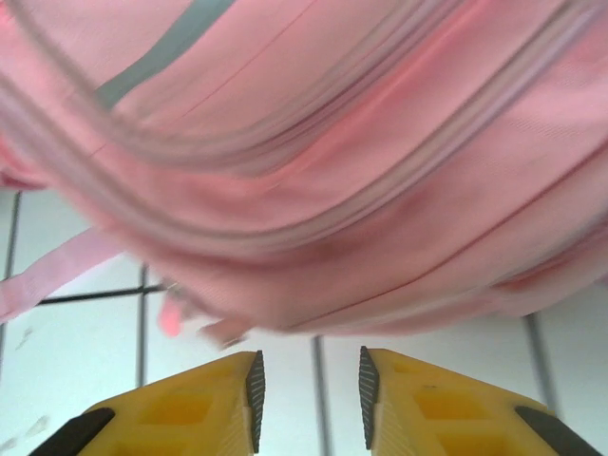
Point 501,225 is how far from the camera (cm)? The camera is 12.7 centimetres from point 501,225.
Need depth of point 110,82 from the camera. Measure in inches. Close to 5.4 inches.
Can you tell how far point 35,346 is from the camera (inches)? Estimated at 8.8 inches.
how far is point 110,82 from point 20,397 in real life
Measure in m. 0.197 metres
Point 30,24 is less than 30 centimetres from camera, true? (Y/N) Y
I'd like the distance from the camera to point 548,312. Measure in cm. I'd say 16.7 centimetres.
